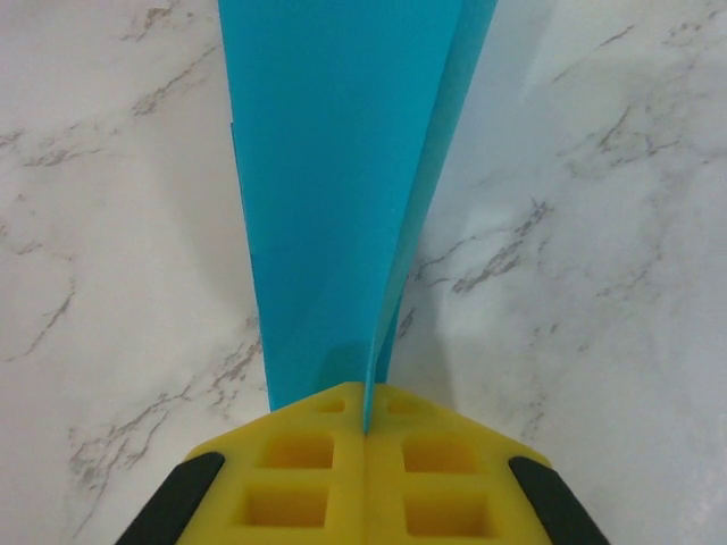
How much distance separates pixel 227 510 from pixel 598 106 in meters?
0.115

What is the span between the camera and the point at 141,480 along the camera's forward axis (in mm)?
99

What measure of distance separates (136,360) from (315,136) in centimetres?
7.0

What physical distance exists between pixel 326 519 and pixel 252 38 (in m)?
0.124

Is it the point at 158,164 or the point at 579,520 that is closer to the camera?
the point at 579,520

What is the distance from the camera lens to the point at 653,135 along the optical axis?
0.103 m

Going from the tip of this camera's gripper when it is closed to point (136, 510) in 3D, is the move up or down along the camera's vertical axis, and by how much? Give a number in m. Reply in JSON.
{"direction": "down", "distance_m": 0.023}

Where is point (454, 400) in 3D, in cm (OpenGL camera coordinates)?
(2.0, -2.7, -9.4)

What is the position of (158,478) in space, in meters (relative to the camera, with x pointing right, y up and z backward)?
(-0.046, -0.047, -0.099)

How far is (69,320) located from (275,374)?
0.190 ft

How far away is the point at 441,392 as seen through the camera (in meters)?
0.095

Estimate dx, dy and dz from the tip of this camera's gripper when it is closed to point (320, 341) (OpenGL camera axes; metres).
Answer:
(-0.010, 0.014, -0.004)

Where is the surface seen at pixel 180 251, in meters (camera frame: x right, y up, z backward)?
(-0.047, 0.005, -0.114)

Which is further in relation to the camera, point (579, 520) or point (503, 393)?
point (503, 393)

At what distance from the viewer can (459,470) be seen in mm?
68

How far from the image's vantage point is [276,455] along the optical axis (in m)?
0.069

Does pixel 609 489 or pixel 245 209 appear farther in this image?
pixel 245 209

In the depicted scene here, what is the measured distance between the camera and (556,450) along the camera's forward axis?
0.290ft

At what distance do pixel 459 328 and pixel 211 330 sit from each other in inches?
2.29

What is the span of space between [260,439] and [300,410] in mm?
11

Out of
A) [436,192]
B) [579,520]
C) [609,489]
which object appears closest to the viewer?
[579,520]

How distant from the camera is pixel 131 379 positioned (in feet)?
0.348

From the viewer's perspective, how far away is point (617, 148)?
104 mm

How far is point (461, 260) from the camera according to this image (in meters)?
0.102

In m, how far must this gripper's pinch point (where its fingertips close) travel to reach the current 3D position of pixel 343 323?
0.019

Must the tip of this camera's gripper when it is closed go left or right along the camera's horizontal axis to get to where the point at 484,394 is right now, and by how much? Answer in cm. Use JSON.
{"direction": "right", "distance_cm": 2.5}

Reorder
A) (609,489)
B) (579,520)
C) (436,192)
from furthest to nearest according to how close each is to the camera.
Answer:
(436,192) > (609,489) > (579,520)
